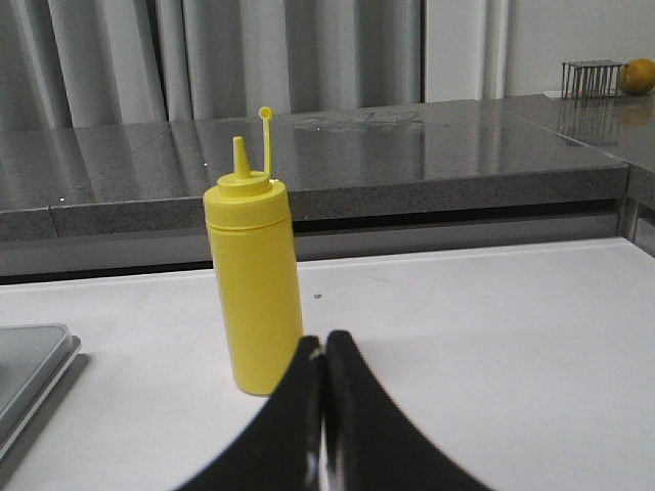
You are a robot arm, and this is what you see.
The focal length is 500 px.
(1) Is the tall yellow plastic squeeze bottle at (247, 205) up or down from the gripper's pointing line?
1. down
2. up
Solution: 1. down
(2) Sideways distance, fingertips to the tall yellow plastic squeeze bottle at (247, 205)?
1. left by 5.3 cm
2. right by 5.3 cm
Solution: 1. left by 5.3 cm
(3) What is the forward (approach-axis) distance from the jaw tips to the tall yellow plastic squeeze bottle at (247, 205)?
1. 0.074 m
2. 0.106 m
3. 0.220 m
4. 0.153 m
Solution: 3. 0.220 m
